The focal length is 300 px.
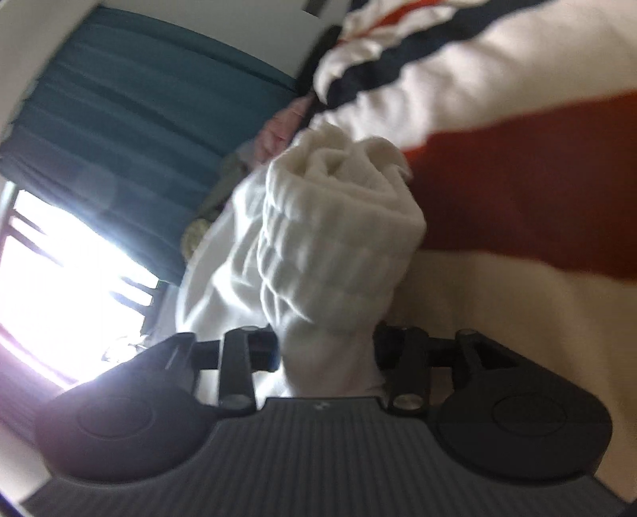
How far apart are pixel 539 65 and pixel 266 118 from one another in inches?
68.83

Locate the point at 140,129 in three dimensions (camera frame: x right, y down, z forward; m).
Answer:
(-1.065, -0.684, 1.378)

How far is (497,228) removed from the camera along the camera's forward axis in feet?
0.397

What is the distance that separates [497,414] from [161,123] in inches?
72.91

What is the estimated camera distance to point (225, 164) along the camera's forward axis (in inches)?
55.56

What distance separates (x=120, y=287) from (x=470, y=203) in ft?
6.483

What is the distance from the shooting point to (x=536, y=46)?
119mm

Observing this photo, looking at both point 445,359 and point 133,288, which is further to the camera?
point 133,288

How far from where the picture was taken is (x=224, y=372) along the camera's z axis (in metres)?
0.069

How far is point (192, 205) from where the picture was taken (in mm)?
1493

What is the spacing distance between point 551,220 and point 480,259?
3.9 centimetres

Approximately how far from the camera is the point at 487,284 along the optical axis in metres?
0.114

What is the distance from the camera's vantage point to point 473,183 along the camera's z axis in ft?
0.474

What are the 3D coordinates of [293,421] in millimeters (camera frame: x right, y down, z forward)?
(-6, 35, 52)

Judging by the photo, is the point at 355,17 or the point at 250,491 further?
the point at 355,17

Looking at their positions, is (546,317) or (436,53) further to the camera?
(436,53)

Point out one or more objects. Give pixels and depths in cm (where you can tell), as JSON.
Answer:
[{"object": "bright window", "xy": [63, 263]}, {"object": "white garment", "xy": [334, 239], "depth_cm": 9.2}]

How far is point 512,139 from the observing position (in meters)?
0.129
